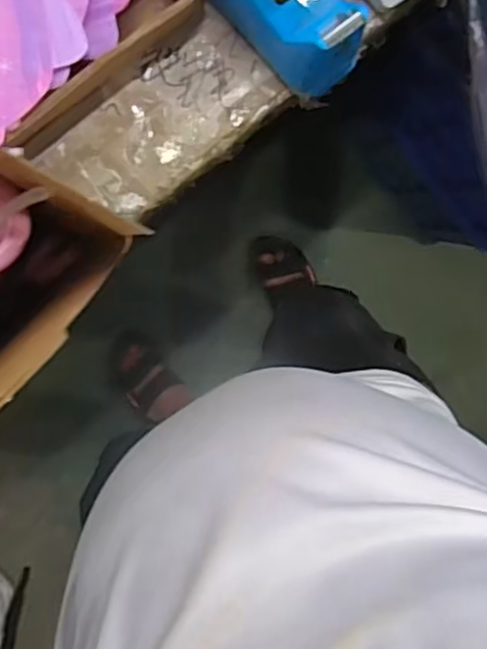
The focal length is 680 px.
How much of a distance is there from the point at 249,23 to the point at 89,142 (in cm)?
15.9

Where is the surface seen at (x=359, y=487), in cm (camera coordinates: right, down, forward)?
(5.2, 7.0, 30.9)

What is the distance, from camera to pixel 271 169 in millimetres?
1152

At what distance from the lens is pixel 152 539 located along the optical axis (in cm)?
33.2

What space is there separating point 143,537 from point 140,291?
0.957 metres

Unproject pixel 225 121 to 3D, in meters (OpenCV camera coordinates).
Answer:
(-0.014, -0.167, 0.536)

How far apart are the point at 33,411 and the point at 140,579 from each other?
100.9 cm

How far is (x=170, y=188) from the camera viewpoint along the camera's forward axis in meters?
0.547

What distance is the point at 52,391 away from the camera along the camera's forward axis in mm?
1281

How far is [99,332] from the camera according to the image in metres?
1.275

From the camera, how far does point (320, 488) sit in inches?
12.22

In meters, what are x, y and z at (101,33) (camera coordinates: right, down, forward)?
(-0.103, -0.212, 0.477)

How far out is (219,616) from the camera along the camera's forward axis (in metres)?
0.285

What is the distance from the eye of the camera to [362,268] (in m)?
1.266

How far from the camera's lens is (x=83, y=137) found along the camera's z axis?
0.539 meters
